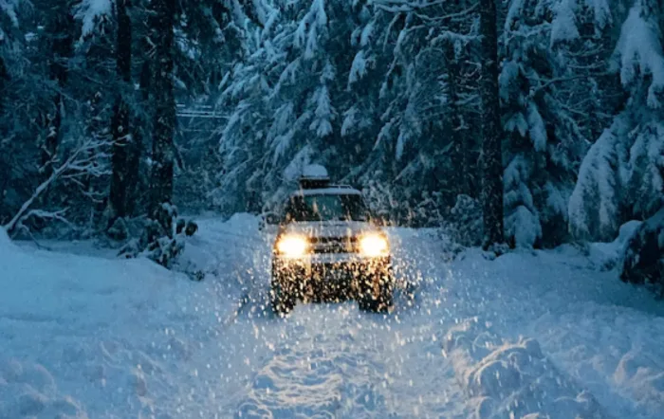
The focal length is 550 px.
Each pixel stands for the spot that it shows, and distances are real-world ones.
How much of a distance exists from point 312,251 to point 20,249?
471cm

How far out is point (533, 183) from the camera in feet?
49.5

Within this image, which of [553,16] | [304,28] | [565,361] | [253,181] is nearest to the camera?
[565,361]

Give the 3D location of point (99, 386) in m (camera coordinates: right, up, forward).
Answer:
(-2.14, -1.62, 5.08)

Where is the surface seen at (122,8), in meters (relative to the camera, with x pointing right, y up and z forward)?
(-4.91, 4.73, 12.98)

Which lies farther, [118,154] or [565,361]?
[118,154]

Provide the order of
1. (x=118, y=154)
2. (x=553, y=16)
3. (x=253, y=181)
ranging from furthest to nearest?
(x=253, y=181)
(x=118, y=154)
(x=553, y=16)

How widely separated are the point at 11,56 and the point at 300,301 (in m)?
7.58

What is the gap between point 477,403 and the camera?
16.1ft

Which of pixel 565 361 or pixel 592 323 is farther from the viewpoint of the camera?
pixel 592 323

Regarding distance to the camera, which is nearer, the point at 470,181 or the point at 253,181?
the point at 470,181

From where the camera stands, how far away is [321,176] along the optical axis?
1995 cm

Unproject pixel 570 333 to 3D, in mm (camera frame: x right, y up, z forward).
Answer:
(2801, -1453, 6496)

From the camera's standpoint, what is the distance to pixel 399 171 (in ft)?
76.1

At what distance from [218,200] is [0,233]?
2696 cm

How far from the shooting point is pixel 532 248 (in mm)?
13703

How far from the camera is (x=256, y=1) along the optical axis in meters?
13.9

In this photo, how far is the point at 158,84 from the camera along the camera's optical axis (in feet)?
39.4

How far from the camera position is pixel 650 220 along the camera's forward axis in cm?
850

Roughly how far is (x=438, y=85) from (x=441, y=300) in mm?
12178

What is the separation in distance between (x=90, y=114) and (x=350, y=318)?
33.1 ft

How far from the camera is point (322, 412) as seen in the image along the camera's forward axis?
4.82 metres

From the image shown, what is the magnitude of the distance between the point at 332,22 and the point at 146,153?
12163 millimetres
